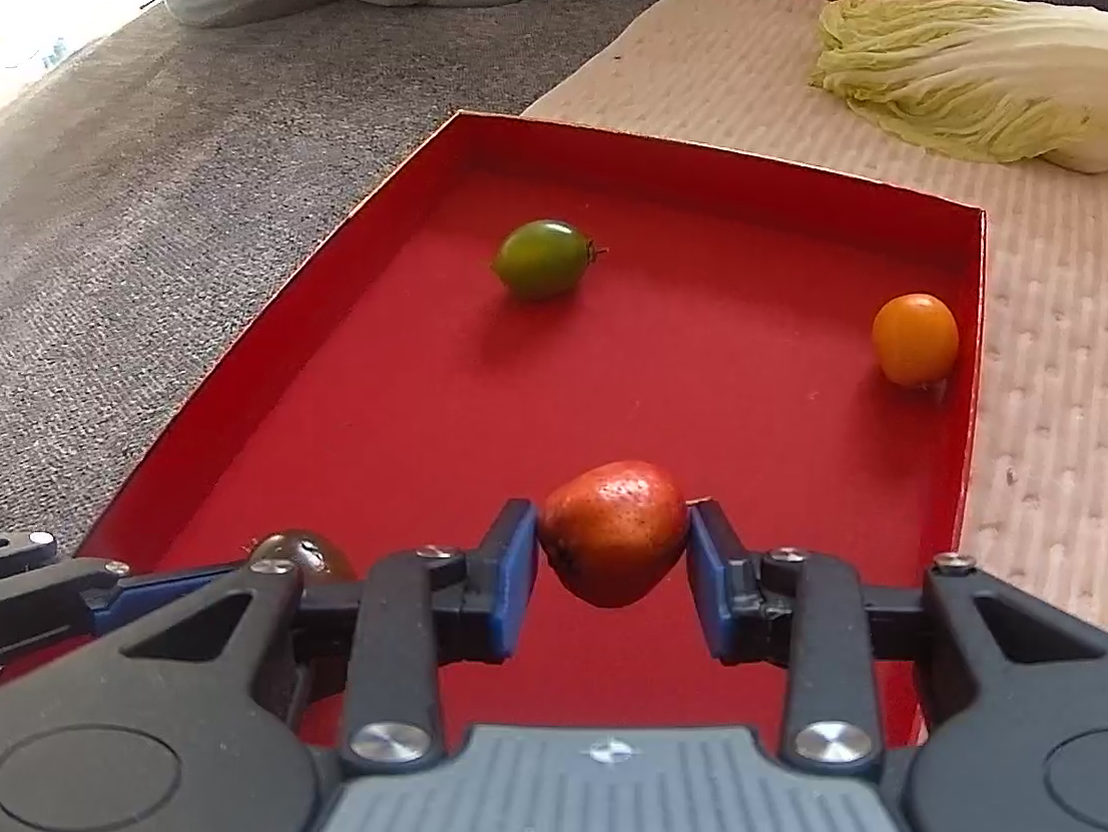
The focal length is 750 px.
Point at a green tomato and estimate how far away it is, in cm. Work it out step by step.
Position in the image: (544, 256)
Endpoints: (518, 296), (565, 224)
Span in pixels = √((565 - 518)² + (296 - 224)²) = 86 px
Real span ≈ 3.3 cm
Depth = focal length × real span / span in pixels = 750 × 3.3 / 86 = 28.8 cm
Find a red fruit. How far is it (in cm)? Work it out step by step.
Position in the image: (611, 531)
Endpoints: (552, 565), (683, 500)
Span in pixels = √((683 - 552)² + (565 - 500)²) = 146 px
Real span ≈ 2.7 cm
Depth = focal length × real span / span in pixels = 750 × 2.7 / 146 = 13.9 cm
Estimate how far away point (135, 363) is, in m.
0.302
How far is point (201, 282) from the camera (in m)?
0.337
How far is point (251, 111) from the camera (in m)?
0.467
